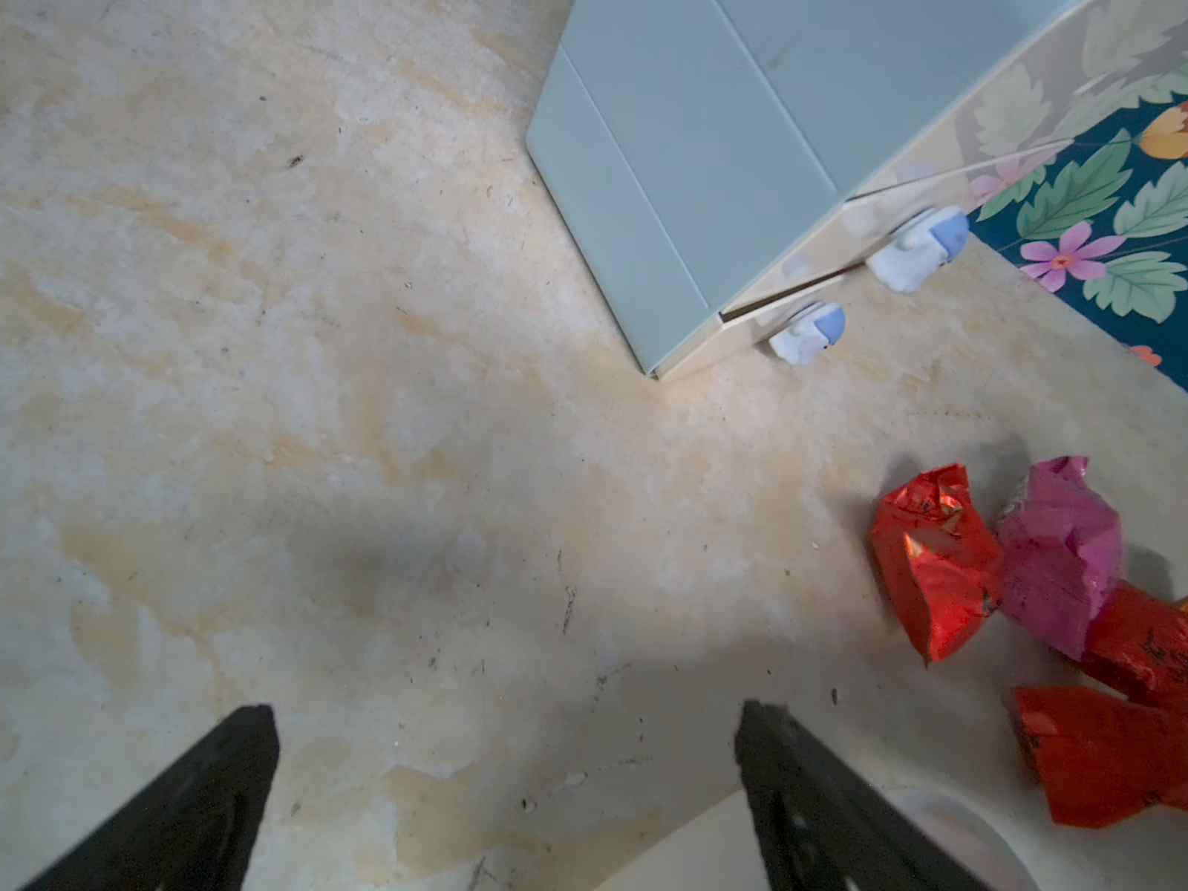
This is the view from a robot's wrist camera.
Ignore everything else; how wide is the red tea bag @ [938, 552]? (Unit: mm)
52 millimetres.

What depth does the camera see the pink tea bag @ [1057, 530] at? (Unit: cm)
22.5 centimetres.

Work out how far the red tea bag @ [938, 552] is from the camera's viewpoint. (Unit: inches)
8.3 inches.

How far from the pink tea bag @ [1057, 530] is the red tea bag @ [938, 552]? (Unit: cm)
6.9 centimetres.

